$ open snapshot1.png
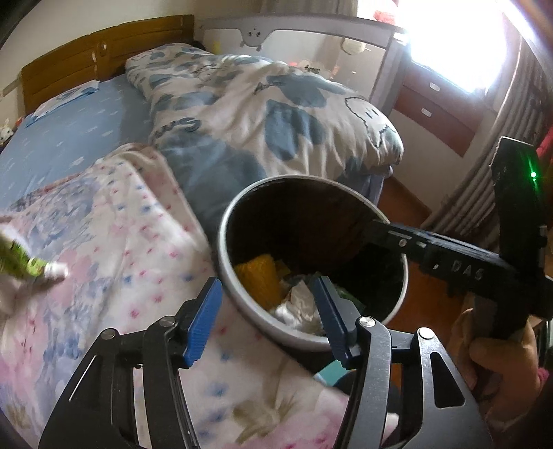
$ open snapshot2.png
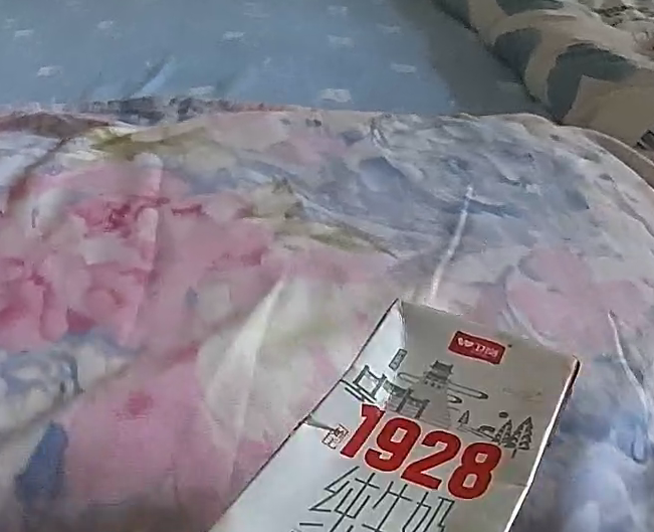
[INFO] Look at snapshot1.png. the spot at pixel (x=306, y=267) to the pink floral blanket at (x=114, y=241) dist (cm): 28.0
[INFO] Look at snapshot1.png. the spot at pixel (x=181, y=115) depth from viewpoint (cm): 32.9
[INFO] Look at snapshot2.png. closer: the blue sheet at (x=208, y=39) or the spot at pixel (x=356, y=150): spot at pixel (x=356, y=150)
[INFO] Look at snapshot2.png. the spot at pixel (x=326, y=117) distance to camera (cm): 39.1
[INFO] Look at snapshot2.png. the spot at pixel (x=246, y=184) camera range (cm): 31.3
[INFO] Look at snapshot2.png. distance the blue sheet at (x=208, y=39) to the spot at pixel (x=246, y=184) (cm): 61.2
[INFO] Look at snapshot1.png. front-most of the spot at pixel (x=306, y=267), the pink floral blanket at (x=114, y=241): pink floral blanket at (x=114, y=241)
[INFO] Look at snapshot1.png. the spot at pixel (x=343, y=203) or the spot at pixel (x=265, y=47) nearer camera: spot at pixel (x=343, y=203)
